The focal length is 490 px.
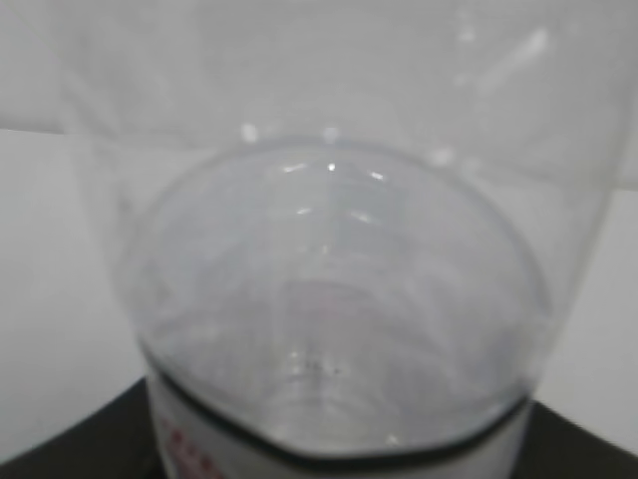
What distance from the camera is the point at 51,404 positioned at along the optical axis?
23.9 centimetres

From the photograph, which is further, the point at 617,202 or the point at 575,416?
the point at 617,202

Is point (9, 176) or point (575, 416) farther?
point (9, 176)

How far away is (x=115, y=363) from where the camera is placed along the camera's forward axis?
0.848 feet

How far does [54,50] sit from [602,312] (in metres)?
0.459

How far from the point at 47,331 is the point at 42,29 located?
27.1cm

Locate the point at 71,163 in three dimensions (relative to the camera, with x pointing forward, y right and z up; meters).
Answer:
(0.421, -0.213, 0.050)

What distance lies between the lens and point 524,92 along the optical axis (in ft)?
1.275

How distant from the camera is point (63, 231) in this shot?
34.8 centimetres

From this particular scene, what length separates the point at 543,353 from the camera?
0.887 feet

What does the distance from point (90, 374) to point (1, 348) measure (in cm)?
5.5

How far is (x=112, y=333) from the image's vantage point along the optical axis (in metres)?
0.275

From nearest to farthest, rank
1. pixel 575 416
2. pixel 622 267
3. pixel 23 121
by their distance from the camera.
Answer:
1. pixel 575 416
2. pixel 622 267
3. pixel 23 121

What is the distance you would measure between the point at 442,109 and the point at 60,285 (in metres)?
0.303

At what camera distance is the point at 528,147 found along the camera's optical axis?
0.405 metres

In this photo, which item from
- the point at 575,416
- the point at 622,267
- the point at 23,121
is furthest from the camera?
the point at 23,121

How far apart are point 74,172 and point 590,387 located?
0.396 m

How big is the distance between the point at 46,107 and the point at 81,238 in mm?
185

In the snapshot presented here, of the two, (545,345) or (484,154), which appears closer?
(545,345)

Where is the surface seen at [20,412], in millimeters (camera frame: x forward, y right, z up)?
(234, -143, -91)

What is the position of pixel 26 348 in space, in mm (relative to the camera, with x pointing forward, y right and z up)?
(265, -158, -68)

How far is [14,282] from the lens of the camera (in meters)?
0.306

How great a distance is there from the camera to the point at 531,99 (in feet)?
1.281
